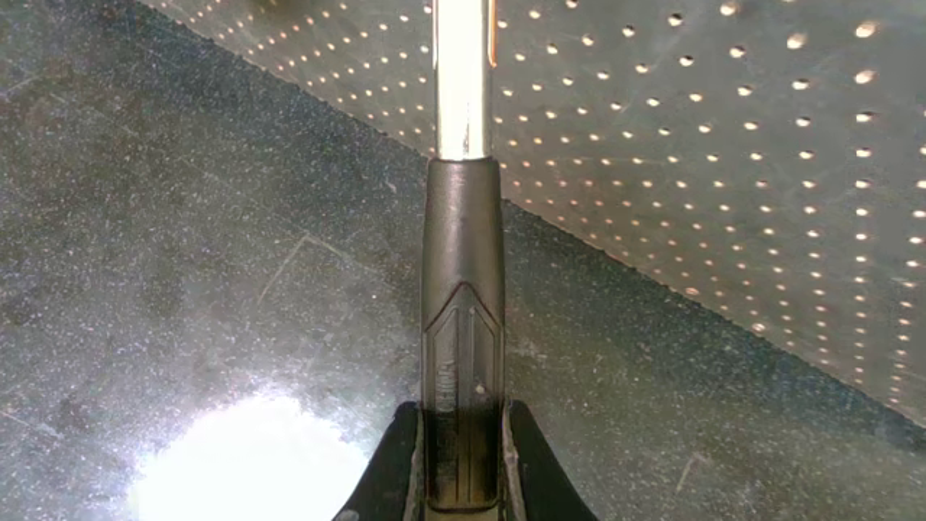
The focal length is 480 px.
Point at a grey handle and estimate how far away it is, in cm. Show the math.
Pixel: (465, 267)
Edge pixels: (423, 334), (502, 334)
Apparent size = 502 - 423 = 79 px
Actual size ≈ 1.4 cm
Depth = focal length × actual size / apparent size = 480 × 1.4 / 79 = 8.5 cm
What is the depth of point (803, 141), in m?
0.198
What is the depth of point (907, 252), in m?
0.219
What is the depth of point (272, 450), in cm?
29.5
